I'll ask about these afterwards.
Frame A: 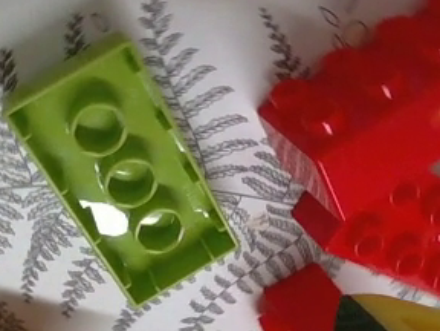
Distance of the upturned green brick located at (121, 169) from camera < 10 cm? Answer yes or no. no
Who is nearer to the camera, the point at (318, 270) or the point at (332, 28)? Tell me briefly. Going with the point at (332, 28).
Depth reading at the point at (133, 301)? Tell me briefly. Roughly 15.2 cm.
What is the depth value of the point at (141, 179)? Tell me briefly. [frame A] 14.4 cm, roughly.
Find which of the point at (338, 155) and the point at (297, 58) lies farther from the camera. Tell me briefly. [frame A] The point at (297, 58) is farther.
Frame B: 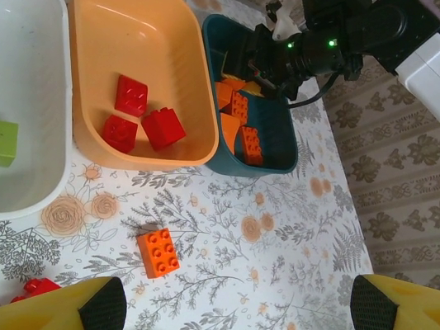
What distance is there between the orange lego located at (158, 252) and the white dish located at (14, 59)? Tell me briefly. 24.5 cm
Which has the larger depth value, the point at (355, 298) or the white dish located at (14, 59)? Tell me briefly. I think the white dish located at (14, 59).
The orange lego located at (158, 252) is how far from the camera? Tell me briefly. I'd say 34.7 cm.
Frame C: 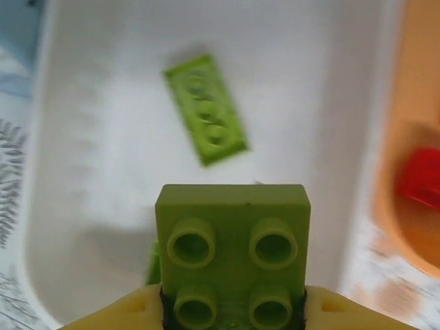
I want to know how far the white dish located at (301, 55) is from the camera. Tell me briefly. It's roughly 23.6 cm from the lens.
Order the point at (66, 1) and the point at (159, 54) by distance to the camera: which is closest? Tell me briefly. The nearer one is the point at (66, 1).
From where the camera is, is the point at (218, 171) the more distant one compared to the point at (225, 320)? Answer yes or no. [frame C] yes
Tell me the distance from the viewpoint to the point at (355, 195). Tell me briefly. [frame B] The camera is 77.9 cm from the point at (355, 195).
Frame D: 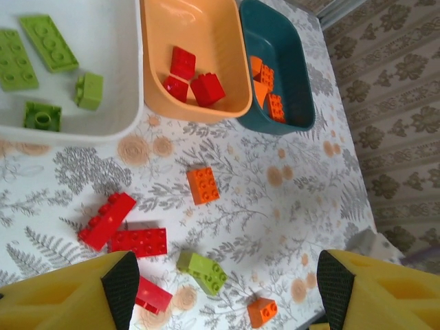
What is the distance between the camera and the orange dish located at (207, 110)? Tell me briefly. The orange dish located at (207, 110) sits about 34.5 cm away.
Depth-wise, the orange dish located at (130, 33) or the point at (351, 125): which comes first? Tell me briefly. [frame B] It's the orange dish located at (130, 33).
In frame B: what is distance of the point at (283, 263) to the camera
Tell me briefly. About 50.2 cm from the camera.
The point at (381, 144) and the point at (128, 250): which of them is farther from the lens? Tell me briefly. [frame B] The point at (381, 144) is farther.
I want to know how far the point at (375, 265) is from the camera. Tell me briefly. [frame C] The point at (375, 265) sits about 24.3 cm away.
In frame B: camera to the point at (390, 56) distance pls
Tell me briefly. Maybe 32.0 cm.
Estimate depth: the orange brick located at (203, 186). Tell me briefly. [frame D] Roughly 36.9 cm.
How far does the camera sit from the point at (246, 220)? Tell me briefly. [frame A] That's 17.2 cm.
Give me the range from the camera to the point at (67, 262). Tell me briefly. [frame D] Close to 27.0 cm.
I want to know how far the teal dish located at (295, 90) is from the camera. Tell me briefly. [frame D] About 53.2 cm.
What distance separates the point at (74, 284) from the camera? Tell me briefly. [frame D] 7.0 cm or so.
